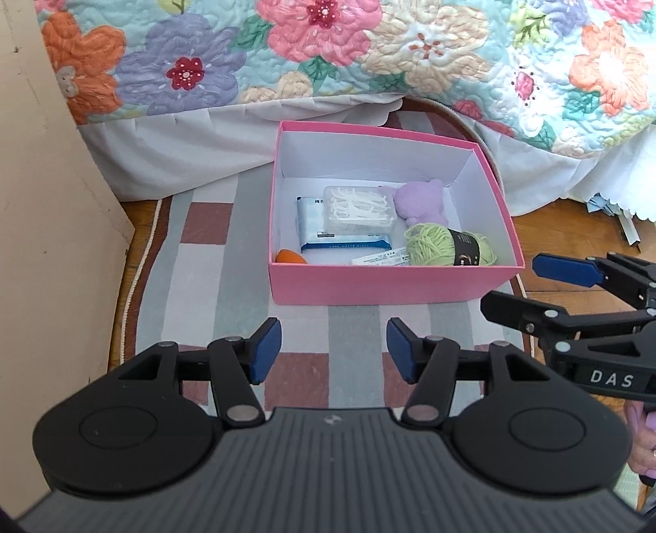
Please compute the straight-line distance between the surface at (101, 358) and the surface at (158, 247). I need it in meters. Answer in JSON.
Answer:
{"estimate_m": 0.170}
Where in the image can you see the floral quilt? Answer in JSON.
Answer:
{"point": [328, 53]}
Locate the striped rug with one point. Answer in JSON.
Answer:
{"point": [205, 287]}
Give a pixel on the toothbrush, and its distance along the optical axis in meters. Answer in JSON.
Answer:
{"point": null, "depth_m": null}
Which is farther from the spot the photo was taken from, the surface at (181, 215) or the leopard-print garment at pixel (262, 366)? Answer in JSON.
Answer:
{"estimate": null}
Where along the depth axis is the surface at (328, 139), counting from the camera? I need it in meters. Answer in JSON.
Answer:
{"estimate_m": 0.385}
Quick one: the surface at (514, 190) or the pink box at pixel (390, 283), which is farther out from the camera? Answer in JSON.
Answer:
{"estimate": "surface at (514, 190)"}
